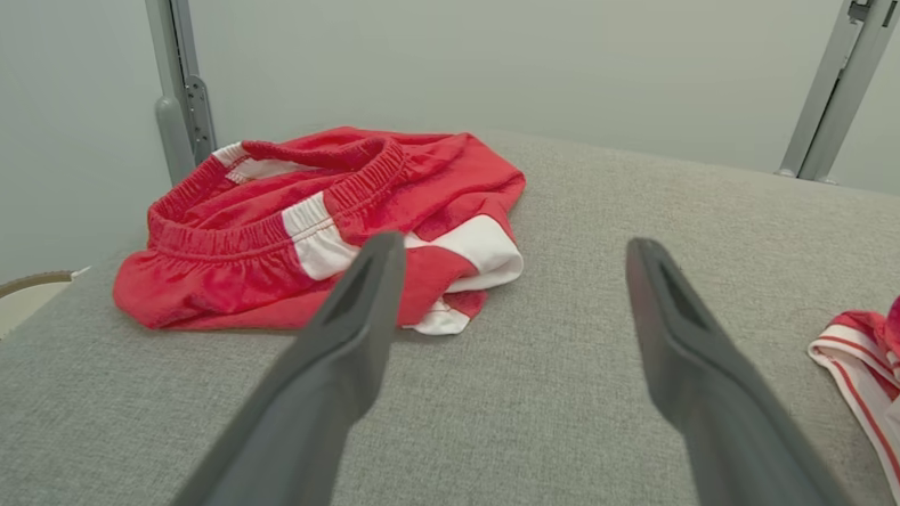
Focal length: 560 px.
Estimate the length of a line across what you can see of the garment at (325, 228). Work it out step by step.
True size ≈ 21.2 cm
Edges: (148, 225), (511, 233)
Apparent size = √((511 − 148)² + (233 − 225)²) = 363 px
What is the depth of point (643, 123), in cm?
86.5
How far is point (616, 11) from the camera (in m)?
0.788
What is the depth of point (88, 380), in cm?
25.0
